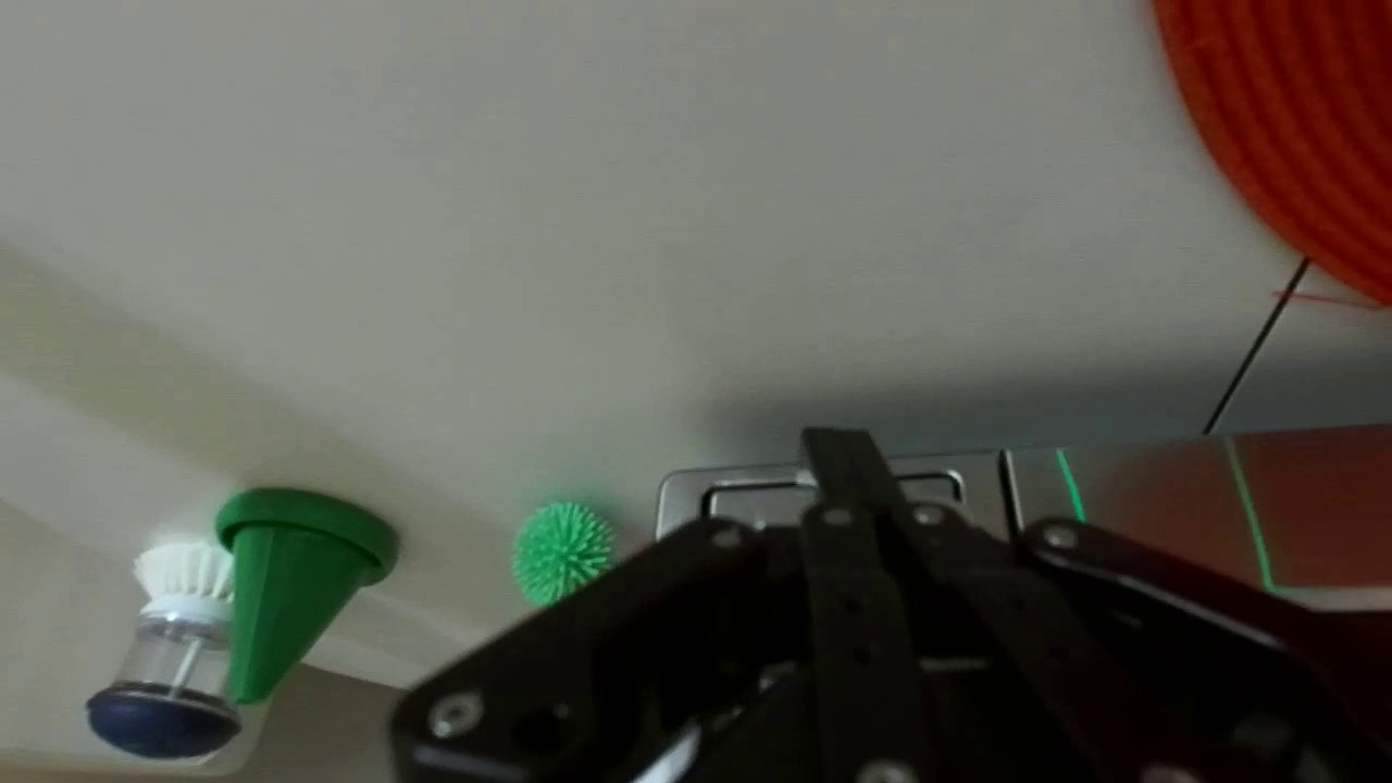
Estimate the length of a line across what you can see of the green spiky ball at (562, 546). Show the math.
True size ≈ 3.8 cm
Endpoints: (515, 576), (607, 518)
Apparent size = √((607 - 515)² + (576 - 518)²) = 109 px
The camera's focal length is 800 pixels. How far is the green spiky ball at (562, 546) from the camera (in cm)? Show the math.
Depth = focal length · true size / apparent size = 800 · 3.8 / 109 = 27.9 cm
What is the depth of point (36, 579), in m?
0.453
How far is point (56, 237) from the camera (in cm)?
20.2
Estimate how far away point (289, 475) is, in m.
0.299
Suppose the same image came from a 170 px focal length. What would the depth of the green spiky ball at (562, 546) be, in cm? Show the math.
Depth = focal length · true size / apparent size = 170 · 3.8 / 109 = 5.9 cm
